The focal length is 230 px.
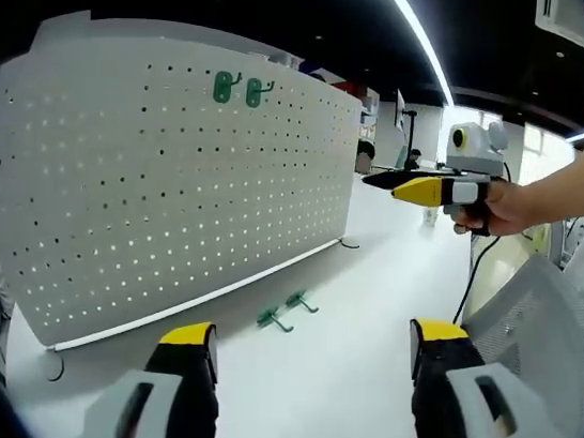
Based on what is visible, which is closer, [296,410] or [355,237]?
[296,410]

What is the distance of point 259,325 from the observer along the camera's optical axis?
299mm

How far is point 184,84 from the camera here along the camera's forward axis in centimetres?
21.5

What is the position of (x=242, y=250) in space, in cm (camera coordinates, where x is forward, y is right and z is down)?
(36.7, -8.3, 5.1)

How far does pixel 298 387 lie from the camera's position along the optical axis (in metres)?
0.20

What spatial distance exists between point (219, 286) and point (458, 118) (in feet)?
19.89

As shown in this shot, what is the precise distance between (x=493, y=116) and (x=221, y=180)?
636.1cm

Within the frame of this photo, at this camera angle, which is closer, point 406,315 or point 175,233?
point 175,233

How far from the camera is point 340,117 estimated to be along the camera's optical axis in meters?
0.45

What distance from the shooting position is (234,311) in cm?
32.2

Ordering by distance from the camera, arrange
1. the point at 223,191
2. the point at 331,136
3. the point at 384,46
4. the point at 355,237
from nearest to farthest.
1. the point at 223,191
2. the point at 331,136
3. the point at 355,237
4. the point at 384,46

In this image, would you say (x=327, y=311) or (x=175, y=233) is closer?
(x=175, y=233)

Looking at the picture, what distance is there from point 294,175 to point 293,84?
163mm

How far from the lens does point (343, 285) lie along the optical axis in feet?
1.33

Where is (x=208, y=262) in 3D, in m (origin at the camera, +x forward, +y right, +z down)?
(0.323, -0.128, 0.066)

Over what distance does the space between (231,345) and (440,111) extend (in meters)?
6.08

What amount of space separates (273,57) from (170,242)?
9.965 feet

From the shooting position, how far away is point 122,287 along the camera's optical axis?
0.23 metres

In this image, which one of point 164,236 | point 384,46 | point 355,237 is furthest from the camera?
point 384,46

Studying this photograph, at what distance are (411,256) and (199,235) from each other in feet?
1.65

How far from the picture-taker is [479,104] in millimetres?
3447

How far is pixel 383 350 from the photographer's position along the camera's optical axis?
25.5 cm

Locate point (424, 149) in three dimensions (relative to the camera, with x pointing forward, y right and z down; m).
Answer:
(4.611, 3.159, -1.700)
